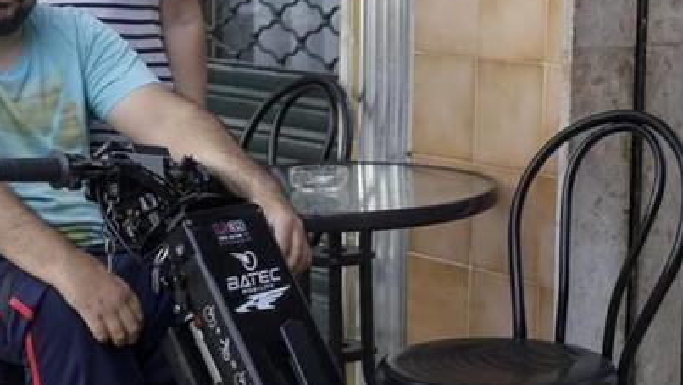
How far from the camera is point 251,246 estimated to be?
116 inches

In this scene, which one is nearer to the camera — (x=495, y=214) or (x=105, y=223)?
(x=105, y=223)

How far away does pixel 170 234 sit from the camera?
2.93 m

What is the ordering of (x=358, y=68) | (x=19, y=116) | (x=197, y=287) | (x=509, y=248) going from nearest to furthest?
(x=197, y=287) < (x=19, y=116) < (x=509, y=248) < (x=358, y=68)

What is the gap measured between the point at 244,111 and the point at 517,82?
1506 mm

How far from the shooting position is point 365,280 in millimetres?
4206

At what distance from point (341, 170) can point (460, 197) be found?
1.62ft

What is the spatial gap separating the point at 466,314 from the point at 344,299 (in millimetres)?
626

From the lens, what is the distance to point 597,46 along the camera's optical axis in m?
4.12

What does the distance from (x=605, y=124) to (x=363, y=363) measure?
0.82 metres

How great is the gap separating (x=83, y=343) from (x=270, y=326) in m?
0.36

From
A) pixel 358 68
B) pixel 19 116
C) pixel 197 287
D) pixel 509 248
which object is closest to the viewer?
pixel 197 287

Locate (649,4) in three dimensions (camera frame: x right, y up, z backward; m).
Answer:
(0.70, 0.43, -4.20)

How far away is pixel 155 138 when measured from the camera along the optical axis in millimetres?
3459

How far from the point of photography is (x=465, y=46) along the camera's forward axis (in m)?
4.41

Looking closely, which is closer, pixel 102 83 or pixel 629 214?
pixel 102 83

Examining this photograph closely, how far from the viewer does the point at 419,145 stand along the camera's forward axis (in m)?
4.58

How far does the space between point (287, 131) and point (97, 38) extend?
189 cm

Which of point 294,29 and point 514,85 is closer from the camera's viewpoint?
point 514,85

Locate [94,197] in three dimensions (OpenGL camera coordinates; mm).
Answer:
(-414, -9, -3034)

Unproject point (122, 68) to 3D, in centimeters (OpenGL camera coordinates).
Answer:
(-42, 24, -353)

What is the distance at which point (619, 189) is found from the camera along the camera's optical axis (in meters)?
4.21

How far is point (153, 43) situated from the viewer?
4261 mm
